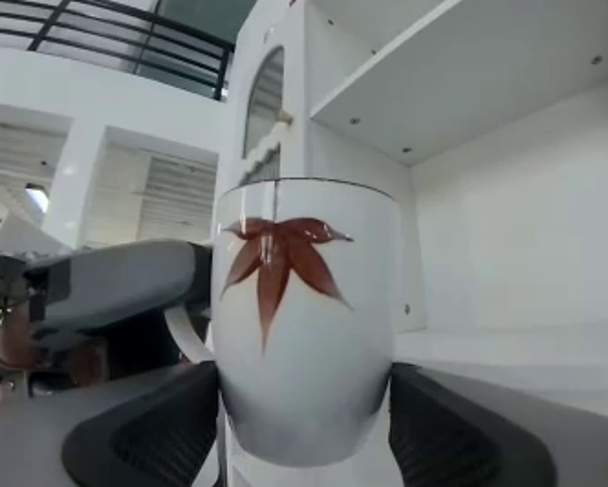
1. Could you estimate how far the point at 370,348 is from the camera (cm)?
8.4
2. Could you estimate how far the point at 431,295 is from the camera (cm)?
44.4
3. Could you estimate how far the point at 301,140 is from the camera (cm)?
36.0
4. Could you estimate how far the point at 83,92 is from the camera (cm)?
137.0
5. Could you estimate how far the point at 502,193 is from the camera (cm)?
35.9
